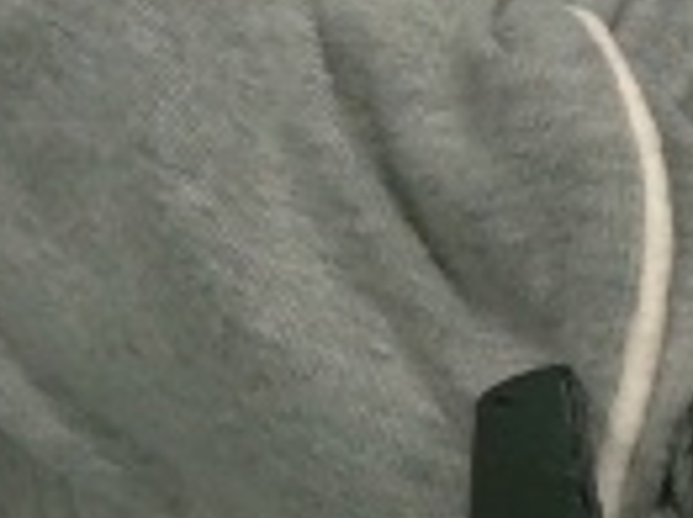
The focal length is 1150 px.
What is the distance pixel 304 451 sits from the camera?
0.12 meters

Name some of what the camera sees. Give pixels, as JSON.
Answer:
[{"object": "white cord", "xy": [653, 282]}]

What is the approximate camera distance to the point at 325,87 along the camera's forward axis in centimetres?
13.6

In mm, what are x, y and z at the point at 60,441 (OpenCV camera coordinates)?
(-38, 25, 162)

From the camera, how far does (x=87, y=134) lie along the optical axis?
13.9 centimetres

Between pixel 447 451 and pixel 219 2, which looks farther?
pixel 219 2

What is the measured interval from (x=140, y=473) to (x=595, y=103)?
3.00 inches

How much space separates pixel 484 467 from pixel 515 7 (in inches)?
2.96

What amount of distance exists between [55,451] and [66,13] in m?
0.06

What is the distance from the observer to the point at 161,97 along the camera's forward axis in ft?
0.44

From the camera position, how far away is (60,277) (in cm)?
14.9

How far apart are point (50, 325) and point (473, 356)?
0.06m

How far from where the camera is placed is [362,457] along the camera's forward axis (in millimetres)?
118

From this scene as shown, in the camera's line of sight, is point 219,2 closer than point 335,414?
No

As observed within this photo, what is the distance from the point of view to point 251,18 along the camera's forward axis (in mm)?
143

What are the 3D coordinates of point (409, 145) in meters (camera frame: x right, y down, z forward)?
(0.008, -0.012, 0.130)

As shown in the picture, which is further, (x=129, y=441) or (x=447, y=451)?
(x=129, y=441)

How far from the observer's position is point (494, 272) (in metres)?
0.12
